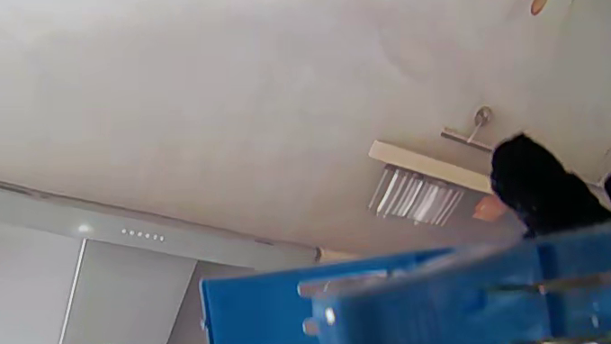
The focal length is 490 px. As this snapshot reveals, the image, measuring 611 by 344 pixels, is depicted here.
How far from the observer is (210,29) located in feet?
2.047

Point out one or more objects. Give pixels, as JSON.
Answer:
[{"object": "clip", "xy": [456, 329]}]

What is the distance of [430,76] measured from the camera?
2.461 ft

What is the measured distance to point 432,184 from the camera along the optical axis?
2.773 feet

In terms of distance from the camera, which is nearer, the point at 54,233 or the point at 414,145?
the point at 54,233

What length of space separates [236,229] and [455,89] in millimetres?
399

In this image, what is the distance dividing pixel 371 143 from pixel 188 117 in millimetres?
279

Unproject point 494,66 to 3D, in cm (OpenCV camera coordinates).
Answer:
(28.8, -15.9, 77.7)

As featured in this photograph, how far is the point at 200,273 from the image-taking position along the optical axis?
0.800m

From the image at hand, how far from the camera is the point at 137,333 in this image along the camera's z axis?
82.0 cm

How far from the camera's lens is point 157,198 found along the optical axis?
70.0cm

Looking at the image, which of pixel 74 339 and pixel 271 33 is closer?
pixel 271 33

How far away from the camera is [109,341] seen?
809 millimetres

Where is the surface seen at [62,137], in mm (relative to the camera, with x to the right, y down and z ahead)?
(-307, -43, 623)

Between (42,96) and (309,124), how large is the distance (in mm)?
345

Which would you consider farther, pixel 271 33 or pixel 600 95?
pixel 600 95

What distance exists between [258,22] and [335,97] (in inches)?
5.93

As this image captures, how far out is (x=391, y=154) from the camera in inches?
30.90
